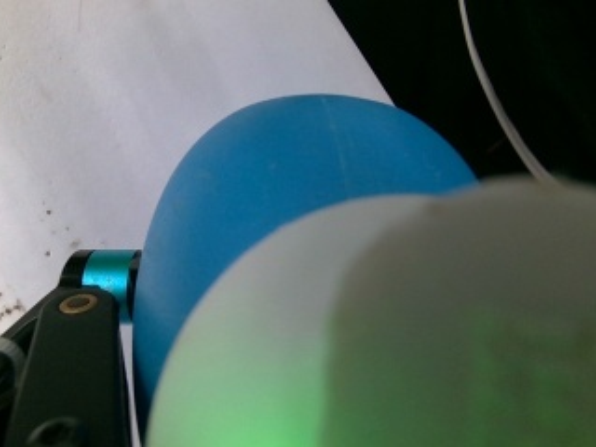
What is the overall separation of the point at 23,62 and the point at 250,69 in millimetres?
122

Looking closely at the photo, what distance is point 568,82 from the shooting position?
29.0 cm

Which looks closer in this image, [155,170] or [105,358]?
[105,358]

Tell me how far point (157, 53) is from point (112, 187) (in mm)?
76

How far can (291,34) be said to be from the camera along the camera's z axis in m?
0.220

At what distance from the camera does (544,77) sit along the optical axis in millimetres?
301

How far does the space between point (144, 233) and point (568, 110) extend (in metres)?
0.298

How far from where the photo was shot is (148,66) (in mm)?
210

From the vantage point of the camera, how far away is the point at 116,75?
20.8 centimetres

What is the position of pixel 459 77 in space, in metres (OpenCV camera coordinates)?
(0.133, -0.121, 0.347)

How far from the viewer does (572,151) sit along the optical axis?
31.4 cm

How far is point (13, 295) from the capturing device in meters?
0.196

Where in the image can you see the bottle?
[306,187]

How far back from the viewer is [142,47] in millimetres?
210

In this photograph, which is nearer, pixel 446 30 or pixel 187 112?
pixel 187 112

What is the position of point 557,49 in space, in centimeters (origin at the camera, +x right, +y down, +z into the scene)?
(17.3, -11.7, 28.5)

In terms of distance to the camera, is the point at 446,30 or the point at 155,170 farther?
the point at 446,30

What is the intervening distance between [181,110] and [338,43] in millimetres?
92
